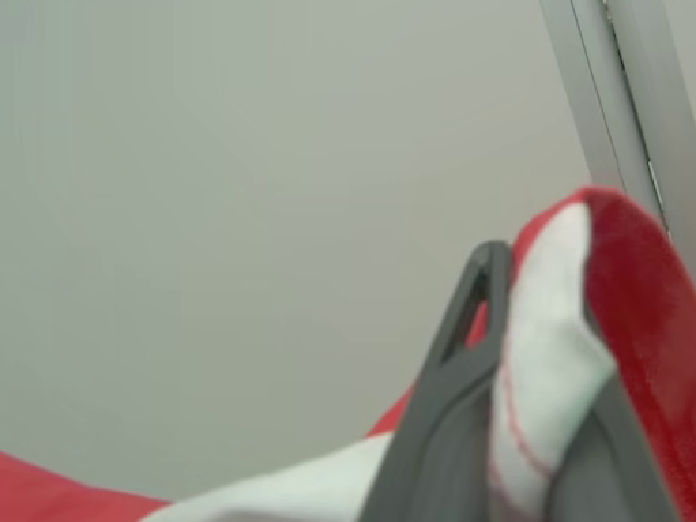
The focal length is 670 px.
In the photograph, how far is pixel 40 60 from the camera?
2.122ft

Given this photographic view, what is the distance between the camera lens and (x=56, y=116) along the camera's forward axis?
0.652 m

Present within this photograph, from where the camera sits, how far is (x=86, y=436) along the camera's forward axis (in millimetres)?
730

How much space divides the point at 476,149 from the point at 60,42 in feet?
1.264

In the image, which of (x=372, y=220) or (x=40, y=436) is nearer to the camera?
(x=372, y=220)

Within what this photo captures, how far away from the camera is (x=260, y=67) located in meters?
0.528

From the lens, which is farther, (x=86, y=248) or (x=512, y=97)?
(x=86, y=248)

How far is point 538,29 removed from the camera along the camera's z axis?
0.408 meters

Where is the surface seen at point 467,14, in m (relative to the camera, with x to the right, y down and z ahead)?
(0.077, -0.164, 0.431)

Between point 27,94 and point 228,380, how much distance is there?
309mm

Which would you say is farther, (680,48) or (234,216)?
(234,216)

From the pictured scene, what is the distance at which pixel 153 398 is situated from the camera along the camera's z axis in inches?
26.32

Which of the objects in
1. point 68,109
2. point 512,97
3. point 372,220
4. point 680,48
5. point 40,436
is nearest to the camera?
point 680,48

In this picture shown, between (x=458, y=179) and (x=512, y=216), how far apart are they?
1.84 inches

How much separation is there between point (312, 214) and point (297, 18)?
144 millimetres

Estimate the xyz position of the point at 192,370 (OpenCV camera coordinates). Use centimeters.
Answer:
(-12.8, 9.3, 63.4)

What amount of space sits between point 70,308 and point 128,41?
25.8cm

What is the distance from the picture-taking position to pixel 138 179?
618mm

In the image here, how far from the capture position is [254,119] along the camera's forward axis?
21.29 inches

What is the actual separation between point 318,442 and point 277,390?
0.054 metres

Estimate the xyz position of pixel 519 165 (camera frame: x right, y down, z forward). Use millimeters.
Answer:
(112, -64, 434)

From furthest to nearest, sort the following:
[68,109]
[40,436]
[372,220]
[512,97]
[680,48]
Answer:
[40,436] → [68,109] → [372,220] → [512,97] → [680,48]

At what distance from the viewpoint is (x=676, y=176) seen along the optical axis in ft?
1.238
